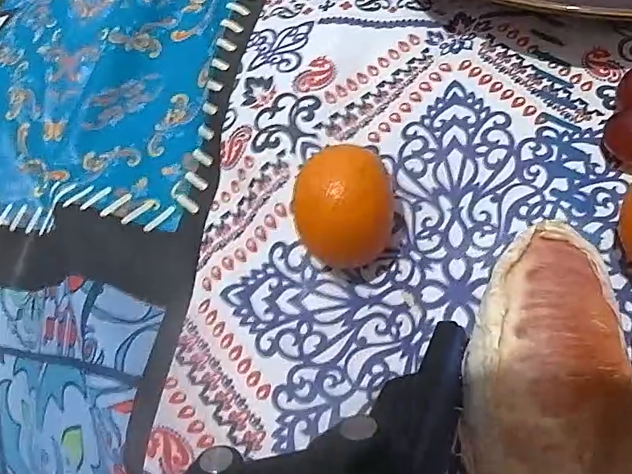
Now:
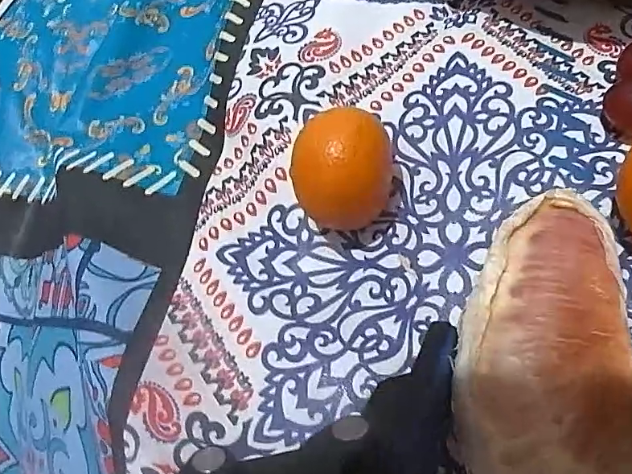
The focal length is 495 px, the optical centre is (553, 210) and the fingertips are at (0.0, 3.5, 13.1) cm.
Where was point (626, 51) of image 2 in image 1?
[625, 77]
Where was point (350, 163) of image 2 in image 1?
[352, 204]
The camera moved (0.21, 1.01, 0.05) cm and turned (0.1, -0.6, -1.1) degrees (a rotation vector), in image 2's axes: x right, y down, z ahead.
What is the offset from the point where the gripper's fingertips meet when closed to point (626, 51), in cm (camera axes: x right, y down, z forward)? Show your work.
Same point in image 1: (625, 77)
Lens distortion: too large to triangulate
Depth by eye: about 15.8 cm
Right of the camera: about 2.4 cm
Down from the camera: about -5.3 cm
From the fingertips = (right, down, depth) - fingertips = (2.4, -5.3, 15.8) - (0.0, 3.5, 13.1) = (2.4, -8.8, 2.7) cm
Between the fingers? no
